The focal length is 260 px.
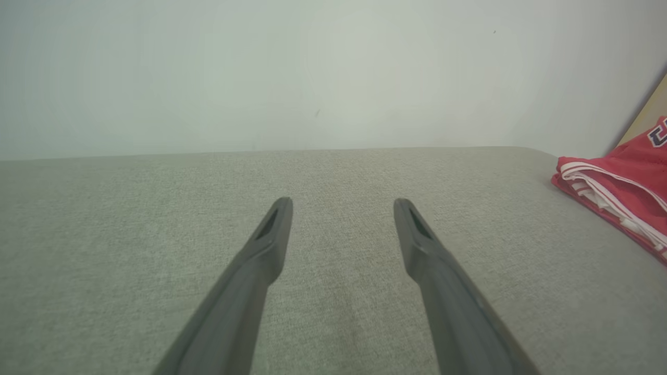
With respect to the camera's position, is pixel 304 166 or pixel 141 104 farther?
pixel 141 104

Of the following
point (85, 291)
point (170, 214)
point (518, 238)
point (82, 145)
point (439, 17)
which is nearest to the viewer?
point (85, 291)

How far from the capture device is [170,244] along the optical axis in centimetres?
16.0

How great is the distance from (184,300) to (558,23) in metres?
0.905

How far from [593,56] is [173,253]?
1.084 m

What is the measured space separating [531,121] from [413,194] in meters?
0.712

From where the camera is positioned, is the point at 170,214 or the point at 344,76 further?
the point at 344,76

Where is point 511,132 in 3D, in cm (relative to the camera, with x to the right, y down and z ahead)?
(51.0, -18.8, 71.2)

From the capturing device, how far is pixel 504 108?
2.154ft

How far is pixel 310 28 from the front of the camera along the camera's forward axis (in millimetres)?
409

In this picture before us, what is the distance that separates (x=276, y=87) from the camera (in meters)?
0.440

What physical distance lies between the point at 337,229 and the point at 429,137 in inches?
20.25

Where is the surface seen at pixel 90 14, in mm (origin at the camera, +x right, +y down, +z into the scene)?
(-323, -242, 306)

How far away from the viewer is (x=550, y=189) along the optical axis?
0.329 metres

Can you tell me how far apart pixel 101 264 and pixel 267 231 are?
128 mm

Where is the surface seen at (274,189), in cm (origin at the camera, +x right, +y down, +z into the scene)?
(-5.5, -0.7, 22.9)

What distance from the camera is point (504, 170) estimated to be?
1.193 feet

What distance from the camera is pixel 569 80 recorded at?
0.689 metres

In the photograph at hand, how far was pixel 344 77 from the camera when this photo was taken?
47.3 centimetres

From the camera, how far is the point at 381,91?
1.689ft

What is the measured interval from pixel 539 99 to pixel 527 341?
2.623 feet

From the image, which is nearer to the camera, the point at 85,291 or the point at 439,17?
the point at 85,291

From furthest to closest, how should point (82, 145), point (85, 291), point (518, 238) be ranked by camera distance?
point (82, 145) > point (518, 238) > point (85, 291)
